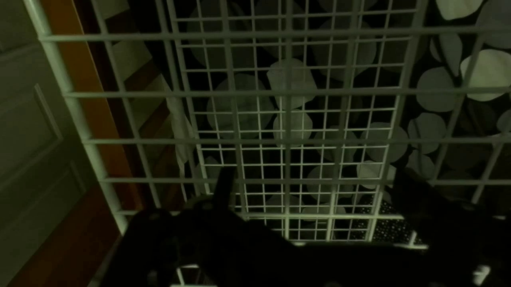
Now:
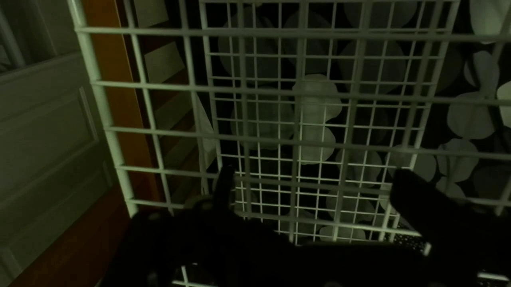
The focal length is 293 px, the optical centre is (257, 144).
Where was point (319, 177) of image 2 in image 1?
[301, 163]
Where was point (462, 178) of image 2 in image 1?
[431, 149]
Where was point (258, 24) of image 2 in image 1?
[229, 12]
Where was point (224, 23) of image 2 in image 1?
[192, 11]
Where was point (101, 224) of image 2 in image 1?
[82, 231]
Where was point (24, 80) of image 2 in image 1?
out of view
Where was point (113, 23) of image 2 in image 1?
[71, 16]
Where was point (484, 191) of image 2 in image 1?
[451, 160]
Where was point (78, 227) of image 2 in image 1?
[58, 237]
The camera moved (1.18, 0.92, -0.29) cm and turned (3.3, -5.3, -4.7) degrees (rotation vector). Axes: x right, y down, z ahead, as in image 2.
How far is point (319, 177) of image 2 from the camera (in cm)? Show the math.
Match in image 1: (301, 163)
Lens distortion: small
Corrected for the turn = (301, 163) rotated by (-3.3, 5.3, 4.7) degrees = (327, 185)
Shift in x = 327 - 319 = 8 px, too small to triangulate
Depth ≈ 55.7 cm
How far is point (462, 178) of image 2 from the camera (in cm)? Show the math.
Match in image 1: (431, 149)
Lens distortion: small
Corrected for the turn = (431, 149) rotated by (-3.3, 5.3, 4.7) degrees = (469, 183)
Shift in x = 469 - 462 = 7 px, too small to triangulate
Depth ≈ 51.9 cm
